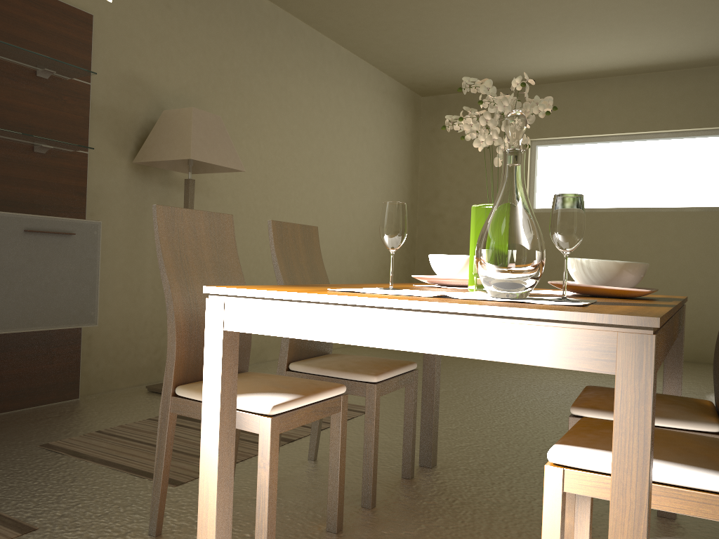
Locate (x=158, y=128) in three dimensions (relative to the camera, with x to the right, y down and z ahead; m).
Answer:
(-1.26, -0.89, 3.91)

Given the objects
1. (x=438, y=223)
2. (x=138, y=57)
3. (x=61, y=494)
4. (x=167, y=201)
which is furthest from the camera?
(x=438, y=223)

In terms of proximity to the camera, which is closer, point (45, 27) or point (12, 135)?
point (12, 135)

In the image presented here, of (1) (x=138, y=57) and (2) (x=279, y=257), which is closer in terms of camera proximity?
(2) (x=279, y=257)

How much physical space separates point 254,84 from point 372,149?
202 centimetres

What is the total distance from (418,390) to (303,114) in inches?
108

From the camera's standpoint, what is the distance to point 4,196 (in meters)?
3.23

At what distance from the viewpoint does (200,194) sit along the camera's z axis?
178 inches

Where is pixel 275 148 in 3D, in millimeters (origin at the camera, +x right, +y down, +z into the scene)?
(-709, -1024, 5265)

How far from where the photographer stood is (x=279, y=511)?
7.01 ft

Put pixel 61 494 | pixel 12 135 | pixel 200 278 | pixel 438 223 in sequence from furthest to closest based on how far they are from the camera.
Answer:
pixel 438 223 > pixel 12 135 > pixel 61 494 > pixel 200 278

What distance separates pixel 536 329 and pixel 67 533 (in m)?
1.60

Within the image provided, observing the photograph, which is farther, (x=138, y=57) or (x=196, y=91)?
(x=196, y=91)

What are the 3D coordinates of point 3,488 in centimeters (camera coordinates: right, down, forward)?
(-128, 79, 225)

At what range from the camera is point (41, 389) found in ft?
11.3

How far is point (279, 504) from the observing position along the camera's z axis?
2192 millimetres

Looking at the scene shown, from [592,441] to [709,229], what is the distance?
576 cm

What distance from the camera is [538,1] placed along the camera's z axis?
4.92 meters

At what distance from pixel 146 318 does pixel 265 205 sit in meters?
1.50

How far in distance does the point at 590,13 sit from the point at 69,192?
4.23 metres

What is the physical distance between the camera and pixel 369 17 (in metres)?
5.39

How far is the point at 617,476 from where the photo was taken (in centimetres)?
105

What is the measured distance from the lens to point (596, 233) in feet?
22.3
